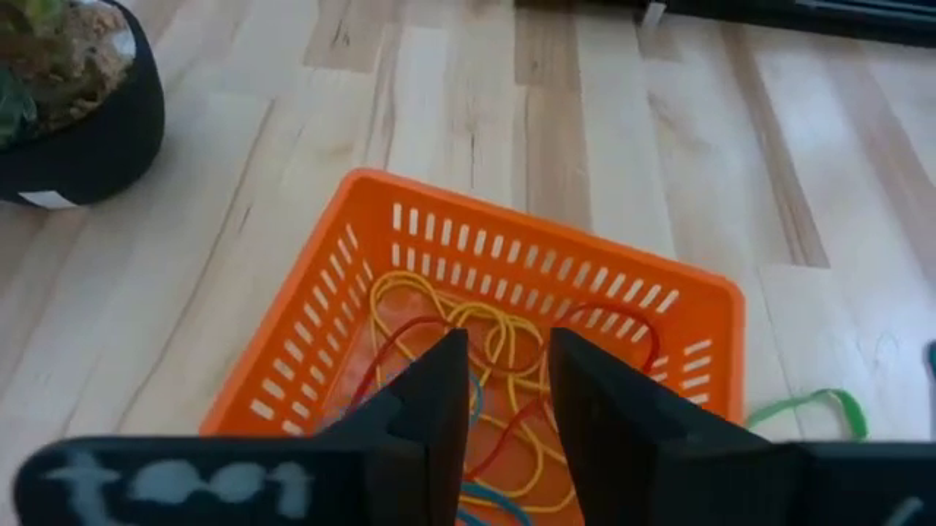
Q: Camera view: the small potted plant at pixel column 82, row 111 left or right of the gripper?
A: left
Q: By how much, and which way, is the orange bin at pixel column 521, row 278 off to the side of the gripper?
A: 1.1 centimetres right
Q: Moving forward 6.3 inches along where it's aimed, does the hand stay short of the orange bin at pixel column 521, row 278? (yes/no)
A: no
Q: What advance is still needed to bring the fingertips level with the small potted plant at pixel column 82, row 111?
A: 9.5 centimetres
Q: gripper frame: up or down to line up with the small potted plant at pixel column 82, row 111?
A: up
